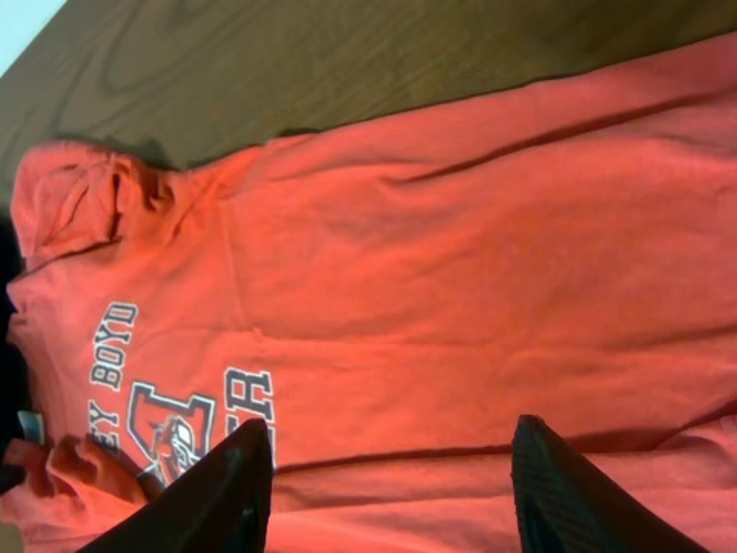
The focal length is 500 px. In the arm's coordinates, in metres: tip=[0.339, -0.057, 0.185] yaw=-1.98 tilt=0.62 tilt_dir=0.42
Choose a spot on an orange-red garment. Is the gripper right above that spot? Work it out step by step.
Orange-red garment: pixel (575, 251)
Going straight down, the gripper lands at: (561, 332)
Gap right in the picture ≈ 0.006 m
Gap up in the picture ≈ 0.043 m
Picture right, in the arm's axes = (cos(yaw), sin(yaw)) = (cos(-1.98), sin(-1.98)) = (-0.398, -0.917)
Picture up, in the arm's axes = (-sin(yaw), cos(yaw)) = (0.917, -0.398)
Move = gap right × picture right + gap up × picture up = 0.006 × (-0.398, -0.917) + 0.043 × (0.917, -0.398) = (0.037, -0.023) m
Goal = tip + move = (0.339, -0.057) + (0.037, -0.023) = (0.376, -0.080) m
Distance to move = √(0.037² + (-0.023)²) = 0.044 m
Lined up (within 0.02 m)? 0.044 ≥ 0.02, so no
